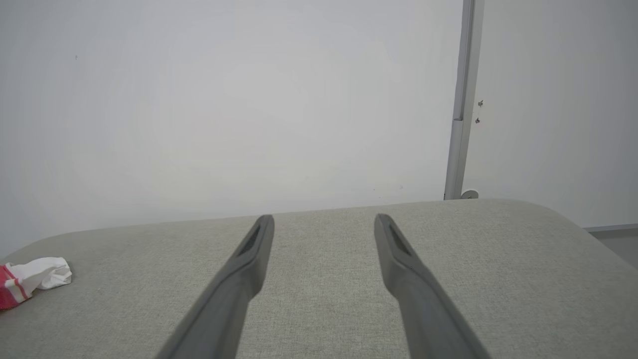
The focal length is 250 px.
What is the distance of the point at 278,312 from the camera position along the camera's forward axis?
0.259 meters

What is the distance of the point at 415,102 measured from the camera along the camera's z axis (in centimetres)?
49.3

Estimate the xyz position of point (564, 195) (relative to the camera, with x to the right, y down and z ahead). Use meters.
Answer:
(0.644, 0.044, 0.615)

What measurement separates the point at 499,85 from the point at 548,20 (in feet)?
0.464

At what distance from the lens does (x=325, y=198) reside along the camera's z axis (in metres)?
0.602

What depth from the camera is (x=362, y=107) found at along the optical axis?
19.84 inches

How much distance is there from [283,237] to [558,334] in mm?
318

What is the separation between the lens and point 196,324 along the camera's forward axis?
6.0cm

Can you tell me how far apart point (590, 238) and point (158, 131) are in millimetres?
788

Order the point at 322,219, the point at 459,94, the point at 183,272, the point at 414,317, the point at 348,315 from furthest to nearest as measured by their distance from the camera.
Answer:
the point at 459,94 → the point at 322,219 → the point at 183,272 → the point at 348,315 → the point at 414,317

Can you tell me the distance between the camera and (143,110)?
531 millimetres

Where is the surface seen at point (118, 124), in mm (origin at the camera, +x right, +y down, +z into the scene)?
(-454, -122, 549)

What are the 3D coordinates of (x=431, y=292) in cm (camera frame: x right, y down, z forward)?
(3.2, 3.2, 6.7)

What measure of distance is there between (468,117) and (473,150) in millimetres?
85

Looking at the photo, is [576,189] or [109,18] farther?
[576,189]

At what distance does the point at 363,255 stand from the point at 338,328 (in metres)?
0.101

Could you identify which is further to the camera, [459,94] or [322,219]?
[459,94]

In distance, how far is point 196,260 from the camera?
1.163 feet

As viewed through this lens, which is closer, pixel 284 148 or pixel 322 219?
pixel 322 219

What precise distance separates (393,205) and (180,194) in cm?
51.9

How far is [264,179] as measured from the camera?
1.934ft

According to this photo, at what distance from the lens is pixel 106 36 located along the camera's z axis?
468 mm

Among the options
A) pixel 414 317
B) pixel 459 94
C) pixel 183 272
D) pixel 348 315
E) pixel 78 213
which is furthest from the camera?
pixel 78 213
